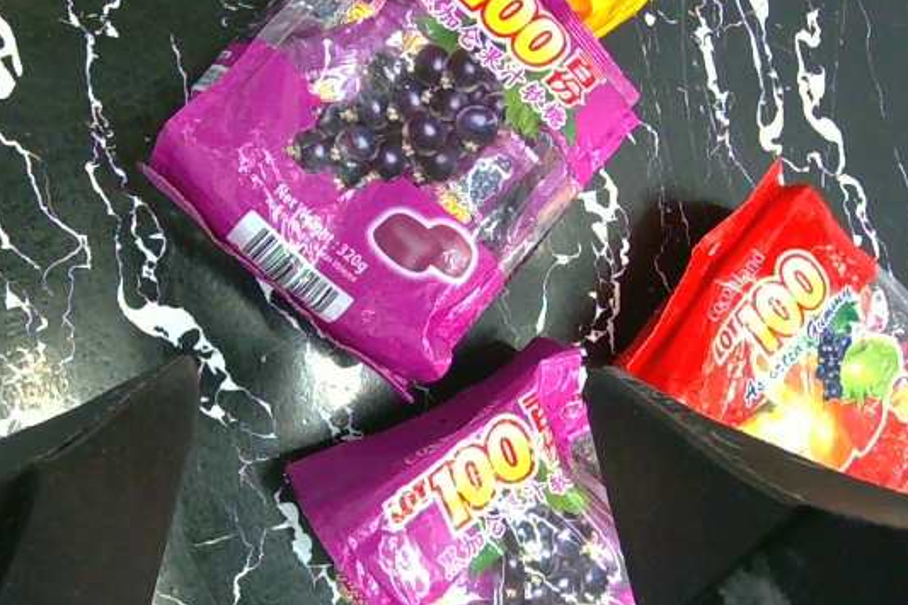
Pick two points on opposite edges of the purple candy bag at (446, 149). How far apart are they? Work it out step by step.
Real size ≈ 12.6 cm
Edge pixels: (277, 6), (545, 233)
Size in pixels = √((545 - 277)² + (233 - 6)²) = 351 px
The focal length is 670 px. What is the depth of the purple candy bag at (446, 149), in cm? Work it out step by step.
Depth = focal length · real size / size in pixels = 670 · 12.6 / 351 = 24.1 cm
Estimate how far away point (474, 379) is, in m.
0.317
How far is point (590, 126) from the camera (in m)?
0.256
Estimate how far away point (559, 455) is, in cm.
25.9
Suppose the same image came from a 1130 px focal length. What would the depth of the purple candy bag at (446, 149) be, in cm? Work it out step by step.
Depth = focal length · real size / size in pixels = 1130 · 12.6 / 351 = 40.6 cm
